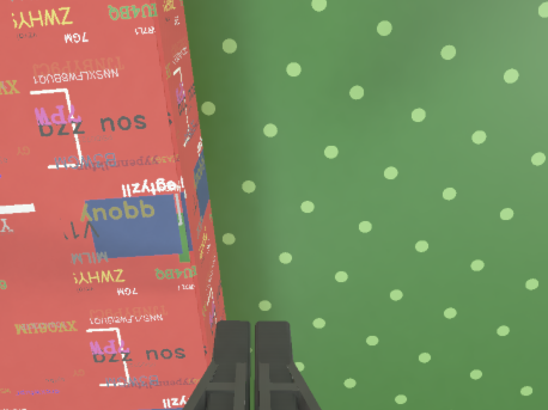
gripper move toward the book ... Left 5 cm; up 4 cm; forward 3 cm
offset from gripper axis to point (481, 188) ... Right 7 cm; up 1 cm
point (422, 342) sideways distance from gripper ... Right 6 cm
